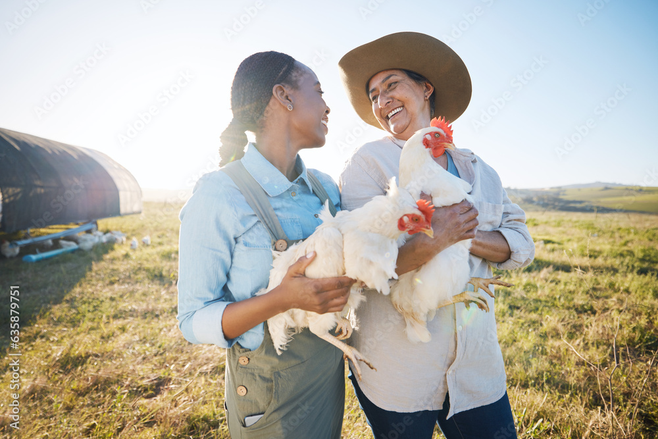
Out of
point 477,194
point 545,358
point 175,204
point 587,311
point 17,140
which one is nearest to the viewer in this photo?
point 477,194

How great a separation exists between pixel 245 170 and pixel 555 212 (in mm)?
24660

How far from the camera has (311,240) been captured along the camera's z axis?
1.56 meters

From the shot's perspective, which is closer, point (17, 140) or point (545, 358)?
point (545, 358)

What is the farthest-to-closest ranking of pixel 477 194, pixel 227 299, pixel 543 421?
pixel 543 421
pixel 477 194
pixel 227 299

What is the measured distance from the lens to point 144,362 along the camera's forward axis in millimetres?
3736

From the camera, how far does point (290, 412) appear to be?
152 cm

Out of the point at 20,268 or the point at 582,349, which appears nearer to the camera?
the point at 582,349

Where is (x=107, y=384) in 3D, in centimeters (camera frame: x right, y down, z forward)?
(-270, 201, 332)

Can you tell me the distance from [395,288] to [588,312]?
5.16 m

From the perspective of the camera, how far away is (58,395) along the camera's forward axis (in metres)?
3.09

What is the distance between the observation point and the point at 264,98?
177 centimetres

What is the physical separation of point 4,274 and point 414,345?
9.96 m

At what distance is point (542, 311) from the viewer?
4812 mm

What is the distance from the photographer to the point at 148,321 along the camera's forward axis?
15.8 feet

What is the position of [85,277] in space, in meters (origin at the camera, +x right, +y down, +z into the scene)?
(-5.94, 1.41, 6.65)

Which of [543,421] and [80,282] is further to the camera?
[80,282]

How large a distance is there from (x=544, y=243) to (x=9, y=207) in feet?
55.3

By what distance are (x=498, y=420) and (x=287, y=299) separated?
1.59 m

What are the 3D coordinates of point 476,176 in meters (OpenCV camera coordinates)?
(1.09, -0.32, 2.01)

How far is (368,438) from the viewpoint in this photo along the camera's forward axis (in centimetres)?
261

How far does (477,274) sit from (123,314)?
5937mm

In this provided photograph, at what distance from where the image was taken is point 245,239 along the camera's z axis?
4.83ft
